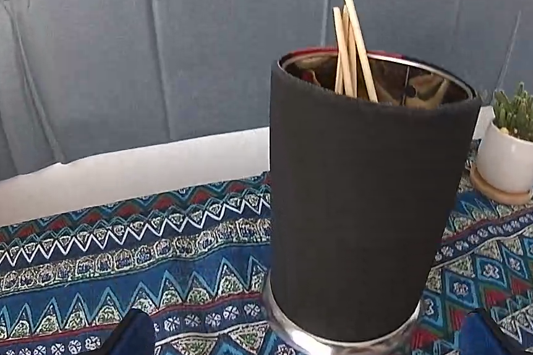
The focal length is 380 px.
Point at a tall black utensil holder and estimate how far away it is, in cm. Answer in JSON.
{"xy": [366, 178], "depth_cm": 15.8}
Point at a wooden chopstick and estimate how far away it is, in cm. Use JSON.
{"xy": [349, 5], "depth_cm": 20.8}
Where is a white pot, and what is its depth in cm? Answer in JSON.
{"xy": [507, 161], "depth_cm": 36.7}
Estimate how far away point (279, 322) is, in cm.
24.2
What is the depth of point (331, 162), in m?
0.160
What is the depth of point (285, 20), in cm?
40.7
